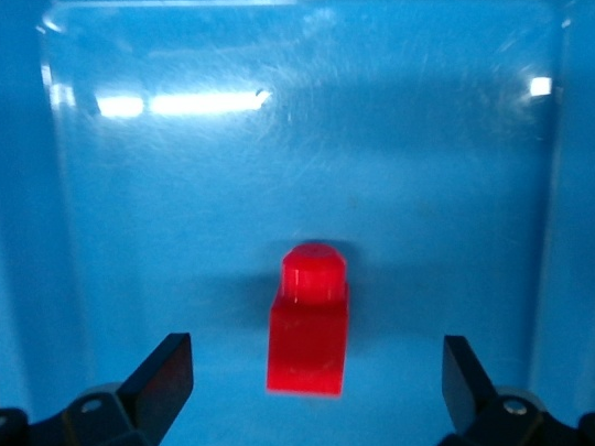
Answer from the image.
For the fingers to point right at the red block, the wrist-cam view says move up.
